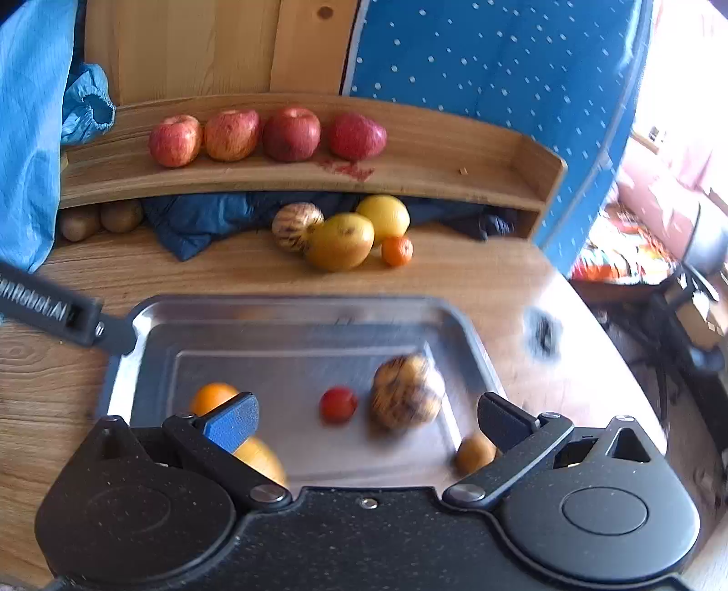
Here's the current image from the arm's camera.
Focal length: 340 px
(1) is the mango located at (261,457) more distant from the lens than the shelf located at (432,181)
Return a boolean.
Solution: False
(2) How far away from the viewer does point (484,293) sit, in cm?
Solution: 36.0
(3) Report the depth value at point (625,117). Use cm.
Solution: 36.7
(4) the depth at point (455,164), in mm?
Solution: 437
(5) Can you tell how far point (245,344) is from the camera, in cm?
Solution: 25.8
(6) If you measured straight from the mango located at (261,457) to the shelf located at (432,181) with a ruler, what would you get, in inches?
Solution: 13.8
